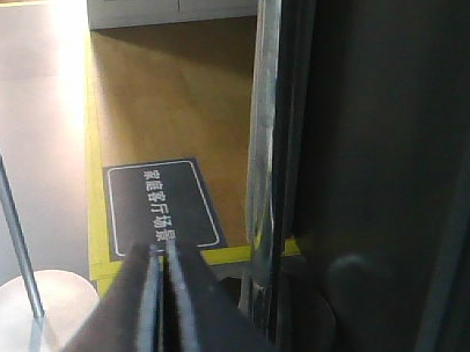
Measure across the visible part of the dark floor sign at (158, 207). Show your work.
Real size ~ 30.1 cm
Edges: (109, 213), (211, 202)
Size in pixels = sqrt((211 - 109)**2 + (213 - 202)**2) = 103 px
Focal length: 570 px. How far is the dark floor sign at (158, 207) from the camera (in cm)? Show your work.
Depth = focal length * real size / size in pixels = 570 * 30.1 / 103 = 166.6 cm
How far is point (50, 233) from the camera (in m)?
1.603
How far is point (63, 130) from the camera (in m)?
2.114
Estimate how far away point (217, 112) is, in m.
2.162
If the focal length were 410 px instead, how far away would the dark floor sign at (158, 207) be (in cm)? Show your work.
Depth = focal length * real size / size in pixels = 410 * 30.1 / 103 = 119.8 cm
